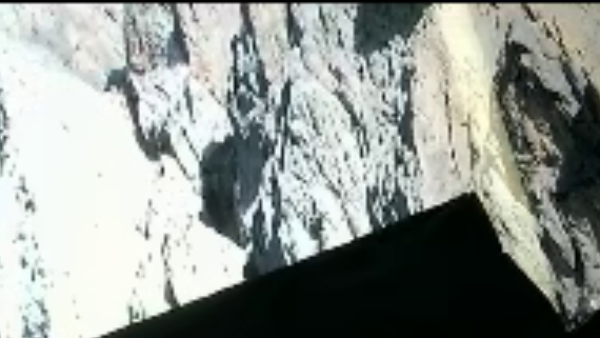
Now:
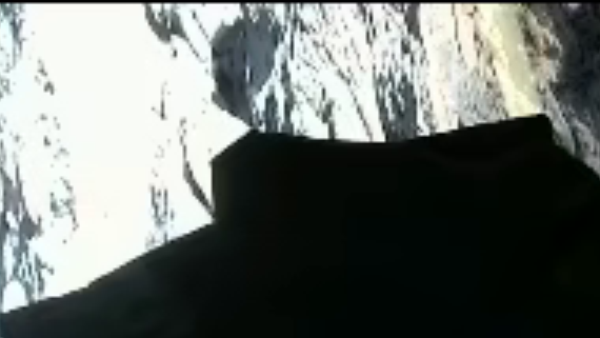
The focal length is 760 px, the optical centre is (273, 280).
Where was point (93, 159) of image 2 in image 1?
[72, 280]
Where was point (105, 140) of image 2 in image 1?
[85, 260]
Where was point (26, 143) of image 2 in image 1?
[2, 264]
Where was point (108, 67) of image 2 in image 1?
[92, 185]
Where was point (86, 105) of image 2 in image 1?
[67, 224]
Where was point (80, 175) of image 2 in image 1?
[58, 297]
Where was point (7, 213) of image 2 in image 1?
out of view
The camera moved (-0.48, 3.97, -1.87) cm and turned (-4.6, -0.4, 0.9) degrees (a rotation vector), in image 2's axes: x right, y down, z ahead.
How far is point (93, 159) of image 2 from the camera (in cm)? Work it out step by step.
Same point in image 1: (72, 280)
Lens distortion: small
With the camera's turn undone = (72, 280) rotated by (4.6, 0.4, -0.9) degrees = (77, 222)
Parallax in y = 222 − 159 = 63 px
Pixels from centre = 222 − 280 = -58 px
Depth = (focal length × move down − pixels from centre × move ahead) ÷ parallax = (760 × 3.97 − (-58) × (-1.87)) ÷ 63 = (3017.2 − 108.46) ÷ 63 = 2908.74 ÷ 63 = 46.2 cm
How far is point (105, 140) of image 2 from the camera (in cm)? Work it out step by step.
Same point in image 1: (85, 260)
Lens distortion: small
With the camera's turn undone = (85, 260) rotated by (4.6, 0.4, -0.9) degrees = (89, 202)
Parallax in y = 202 − 140 = 62 px
Pixels from centre = 202 − 280 = -78 px
Depth = (focal length × move down − pixels from centre × move ahead) ÷ parallax = (760 × 3.97 − (-78) × (-1.87)) ÷ 62 = (3017.2 − 145.86) ÷ 62 = 2871.34 ÷ 62 = 46.3 cm
